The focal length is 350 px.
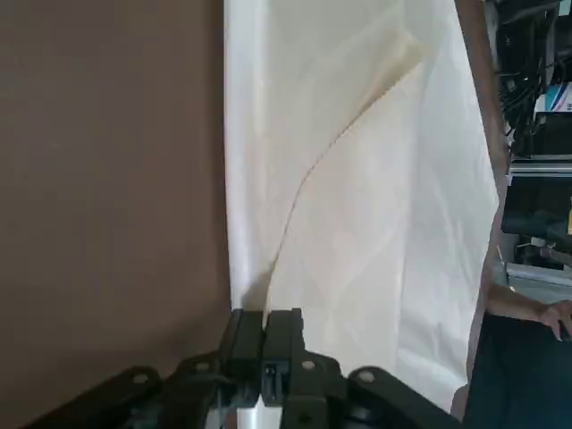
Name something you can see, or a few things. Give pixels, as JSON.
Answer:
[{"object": "tablecloth", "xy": [375, 223]}]

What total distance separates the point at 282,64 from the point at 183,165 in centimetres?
8.2

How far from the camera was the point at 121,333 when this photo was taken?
0.460ft

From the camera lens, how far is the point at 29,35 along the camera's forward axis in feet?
0.358

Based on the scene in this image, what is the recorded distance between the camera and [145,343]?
149mm

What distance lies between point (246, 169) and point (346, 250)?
10.9 centimetres

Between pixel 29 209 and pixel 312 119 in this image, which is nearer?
pixel 29 209

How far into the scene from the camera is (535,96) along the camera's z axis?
0.724 m

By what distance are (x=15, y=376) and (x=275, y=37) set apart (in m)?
0.185

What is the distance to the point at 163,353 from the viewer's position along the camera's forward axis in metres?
0.156

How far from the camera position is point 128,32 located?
0.132 m

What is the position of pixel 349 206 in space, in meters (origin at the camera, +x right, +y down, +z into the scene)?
(0.043, -0.009, 0.246)

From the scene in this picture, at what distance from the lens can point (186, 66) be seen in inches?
5.99

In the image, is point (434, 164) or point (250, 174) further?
point (434, 164)

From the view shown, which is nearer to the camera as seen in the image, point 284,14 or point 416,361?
point 284,14

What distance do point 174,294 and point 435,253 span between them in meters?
0.385

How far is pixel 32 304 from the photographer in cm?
11.6

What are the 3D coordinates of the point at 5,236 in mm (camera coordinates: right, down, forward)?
(-90, 6, 109)
